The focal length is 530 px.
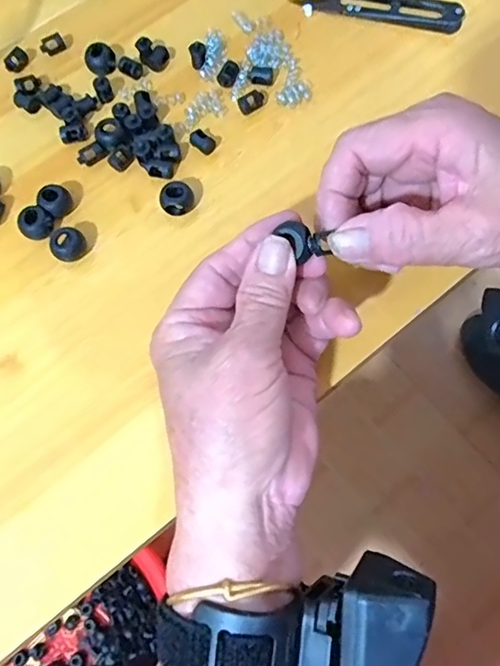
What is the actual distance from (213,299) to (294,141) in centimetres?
12.4

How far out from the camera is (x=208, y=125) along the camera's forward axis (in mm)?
299

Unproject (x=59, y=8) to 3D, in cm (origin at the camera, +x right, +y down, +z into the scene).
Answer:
(-12.0, -20.4, 33.5)

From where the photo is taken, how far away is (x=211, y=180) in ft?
0.946

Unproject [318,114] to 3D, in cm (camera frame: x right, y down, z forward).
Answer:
(3.8, -12.2, 29.8)

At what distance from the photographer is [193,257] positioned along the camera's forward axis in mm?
275

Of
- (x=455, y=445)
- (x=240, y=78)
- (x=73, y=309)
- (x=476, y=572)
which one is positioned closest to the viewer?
(x=73, y=309)

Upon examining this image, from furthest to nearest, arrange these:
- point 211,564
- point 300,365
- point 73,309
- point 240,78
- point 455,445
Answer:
point 455,445 > point 240,78 > point 73,309 > point 300,365 > point 211,564

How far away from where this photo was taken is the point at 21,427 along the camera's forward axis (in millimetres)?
246

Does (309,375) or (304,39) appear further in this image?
(304,39)

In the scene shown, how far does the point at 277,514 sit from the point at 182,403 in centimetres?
5.5

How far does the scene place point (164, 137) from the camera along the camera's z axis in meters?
0.287

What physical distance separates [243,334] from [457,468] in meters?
0.598

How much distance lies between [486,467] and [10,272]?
0.631 meters

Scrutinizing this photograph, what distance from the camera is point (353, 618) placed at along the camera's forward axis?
0.183 meters

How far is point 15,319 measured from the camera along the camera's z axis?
0.267 meters

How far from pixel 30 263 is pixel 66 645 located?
0.564 metres

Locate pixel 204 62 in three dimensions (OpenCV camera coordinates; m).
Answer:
(-0.027, -0.158, 0.311)

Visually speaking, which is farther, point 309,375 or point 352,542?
point 352,542

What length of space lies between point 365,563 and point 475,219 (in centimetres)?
13.1

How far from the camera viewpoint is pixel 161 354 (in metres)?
0.210

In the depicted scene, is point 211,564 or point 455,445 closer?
point 211,564

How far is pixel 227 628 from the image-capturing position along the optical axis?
0.177m
